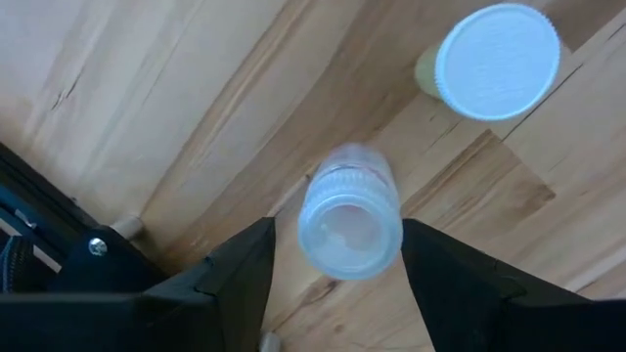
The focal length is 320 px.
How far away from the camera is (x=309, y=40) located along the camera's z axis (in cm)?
15.0

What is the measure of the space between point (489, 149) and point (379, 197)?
0.082 m

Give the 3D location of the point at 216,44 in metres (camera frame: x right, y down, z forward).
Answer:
(-0.049, -0.067, 0.157)

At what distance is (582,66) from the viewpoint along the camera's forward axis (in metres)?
0.135

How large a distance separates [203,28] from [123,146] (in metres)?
0.084

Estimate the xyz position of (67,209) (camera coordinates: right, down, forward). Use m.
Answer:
(-0.149, 0.018, 0.188)

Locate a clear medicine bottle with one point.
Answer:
[349,212]

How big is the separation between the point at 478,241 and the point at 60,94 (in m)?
0.247

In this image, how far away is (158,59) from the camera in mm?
164

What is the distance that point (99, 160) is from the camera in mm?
188

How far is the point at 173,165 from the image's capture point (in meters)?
0.183

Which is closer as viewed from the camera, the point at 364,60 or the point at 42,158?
the point at 364,60

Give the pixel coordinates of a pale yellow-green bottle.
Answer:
(494,61)

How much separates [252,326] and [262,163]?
0.342ft

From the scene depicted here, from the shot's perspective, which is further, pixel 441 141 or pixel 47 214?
pixel 47 214

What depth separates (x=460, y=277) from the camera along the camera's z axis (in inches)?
2.80

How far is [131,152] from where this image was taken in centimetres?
18.4

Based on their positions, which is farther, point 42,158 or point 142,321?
point 42,158

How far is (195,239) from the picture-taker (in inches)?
7.70
